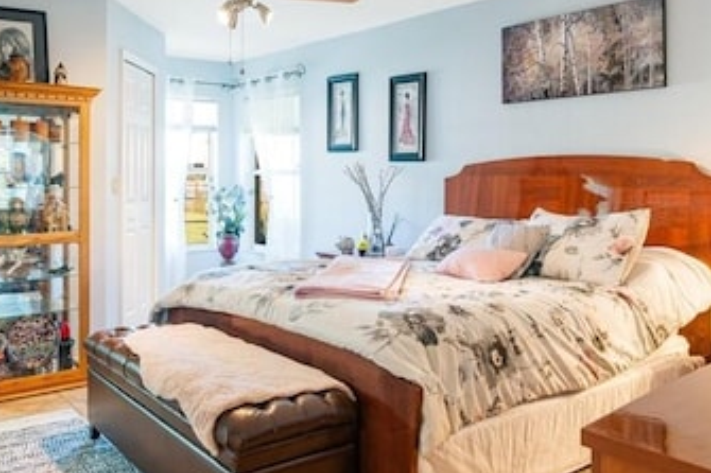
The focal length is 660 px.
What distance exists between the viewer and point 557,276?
3631 millimetres

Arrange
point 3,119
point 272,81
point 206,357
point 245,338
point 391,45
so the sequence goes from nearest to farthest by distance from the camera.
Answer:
point 206,357 → point 245,338 → point 3,119 → point 391,45 → point 272,81

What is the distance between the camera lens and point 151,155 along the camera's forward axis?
506 centimetres

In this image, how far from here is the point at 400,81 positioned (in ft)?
16.9

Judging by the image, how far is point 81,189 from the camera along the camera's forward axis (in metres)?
3.85

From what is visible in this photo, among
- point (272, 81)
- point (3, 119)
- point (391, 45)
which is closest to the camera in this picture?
point (3, 119)

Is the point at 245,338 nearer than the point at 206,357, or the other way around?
the point at 206,357

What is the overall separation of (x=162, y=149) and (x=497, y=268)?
293 centimetres

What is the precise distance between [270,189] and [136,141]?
1.85 metres

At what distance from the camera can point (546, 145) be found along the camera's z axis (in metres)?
4.41

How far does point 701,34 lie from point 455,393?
2.57m

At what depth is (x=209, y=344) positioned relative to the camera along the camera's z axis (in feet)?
9.05

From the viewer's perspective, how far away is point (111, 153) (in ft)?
14.2

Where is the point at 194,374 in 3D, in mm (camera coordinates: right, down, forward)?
(-589, 496, 2362)

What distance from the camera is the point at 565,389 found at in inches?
111

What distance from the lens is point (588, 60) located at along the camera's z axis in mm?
4171

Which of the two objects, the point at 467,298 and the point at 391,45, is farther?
the point at 391,45

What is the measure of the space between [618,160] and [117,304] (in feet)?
10.7

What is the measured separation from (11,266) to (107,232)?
0.72 meters

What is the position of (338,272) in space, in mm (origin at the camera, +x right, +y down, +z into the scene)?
(-100, 170, 3278)

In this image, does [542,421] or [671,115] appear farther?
[671,115]

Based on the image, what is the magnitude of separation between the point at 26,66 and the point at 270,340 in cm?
227

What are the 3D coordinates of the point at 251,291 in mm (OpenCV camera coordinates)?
(-497, 254, 3081)
